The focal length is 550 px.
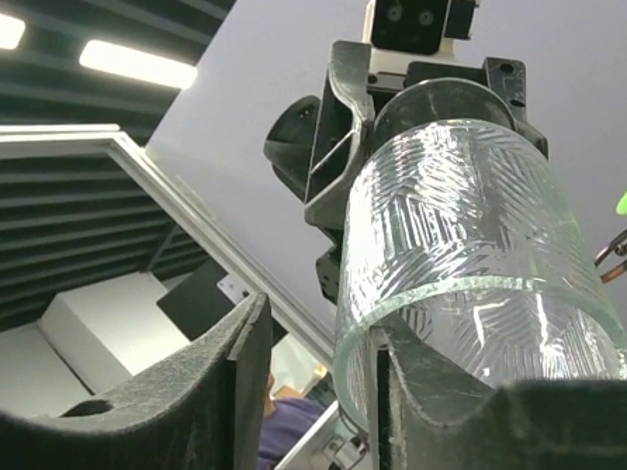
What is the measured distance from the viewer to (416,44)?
313 millimetres

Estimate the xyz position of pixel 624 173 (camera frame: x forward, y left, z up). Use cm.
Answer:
(61.4, -35.7, 7.0)

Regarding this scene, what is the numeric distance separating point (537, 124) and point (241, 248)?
453mm

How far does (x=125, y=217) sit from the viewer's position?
11.310ft

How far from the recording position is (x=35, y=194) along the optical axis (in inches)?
104.82

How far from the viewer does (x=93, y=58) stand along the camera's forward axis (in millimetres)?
2269

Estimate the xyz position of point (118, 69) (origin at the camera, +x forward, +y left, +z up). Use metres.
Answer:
(2.412, 0.836, 0.711)

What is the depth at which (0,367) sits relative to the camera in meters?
3.020

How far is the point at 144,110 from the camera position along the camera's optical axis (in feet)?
9.270

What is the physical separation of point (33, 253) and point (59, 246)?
16.3 centimetres

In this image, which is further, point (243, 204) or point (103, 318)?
point (103, 318)

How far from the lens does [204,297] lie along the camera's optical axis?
1.018 meters

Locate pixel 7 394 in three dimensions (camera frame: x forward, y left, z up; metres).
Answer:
(2.928, 1.595, -0.833)

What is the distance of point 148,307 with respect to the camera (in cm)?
363.9

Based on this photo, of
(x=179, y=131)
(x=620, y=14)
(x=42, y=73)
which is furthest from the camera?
(x=42, y=73)

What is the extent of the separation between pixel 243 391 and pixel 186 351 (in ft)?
0.046

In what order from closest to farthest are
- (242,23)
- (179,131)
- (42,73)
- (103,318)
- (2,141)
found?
(2,141) < (242,23) < (179,131) < (42,73) < (103,318)

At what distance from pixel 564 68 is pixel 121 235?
330.2cm

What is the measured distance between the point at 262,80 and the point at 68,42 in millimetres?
1762

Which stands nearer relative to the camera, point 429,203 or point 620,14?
point 429,203

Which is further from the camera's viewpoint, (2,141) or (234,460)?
(2,141)

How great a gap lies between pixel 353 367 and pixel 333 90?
0.534ft

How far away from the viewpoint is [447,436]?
0.041 metres
